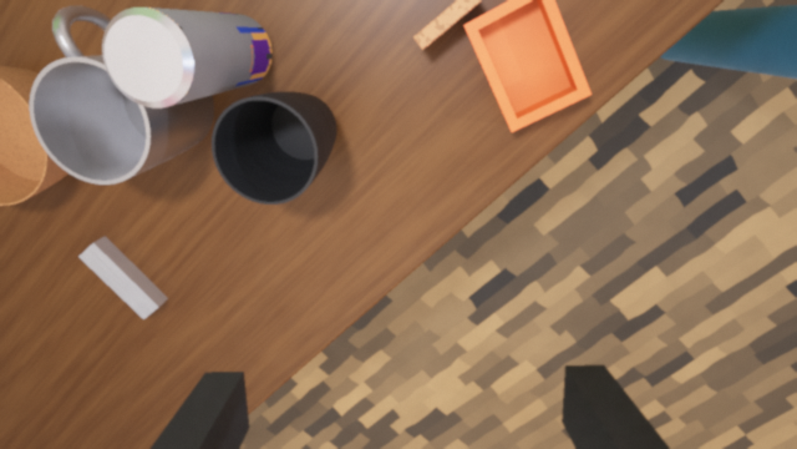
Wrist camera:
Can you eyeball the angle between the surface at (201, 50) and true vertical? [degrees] 0°.
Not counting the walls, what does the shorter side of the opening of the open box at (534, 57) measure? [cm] 5 centimeters.
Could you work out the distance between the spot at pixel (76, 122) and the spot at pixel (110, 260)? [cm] 15 centimeters.
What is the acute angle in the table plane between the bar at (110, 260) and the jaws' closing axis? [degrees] 52°.
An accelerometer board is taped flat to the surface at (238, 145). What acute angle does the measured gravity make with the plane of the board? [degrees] 4°.
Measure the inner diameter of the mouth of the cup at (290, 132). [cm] 7 centimeters.
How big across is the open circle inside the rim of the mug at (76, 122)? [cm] 8 centimeters.
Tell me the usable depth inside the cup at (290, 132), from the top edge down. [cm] 9 centimeters.
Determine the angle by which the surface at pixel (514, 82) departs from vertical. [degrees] 90°.
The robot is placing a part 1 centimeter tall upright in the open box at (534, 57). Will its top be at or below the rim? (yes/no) Yes.
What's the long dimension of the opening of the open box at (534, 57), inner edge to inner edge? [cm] 7 centimeters.
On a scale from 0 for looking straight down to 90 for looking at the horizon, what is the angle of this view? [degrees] 22°.
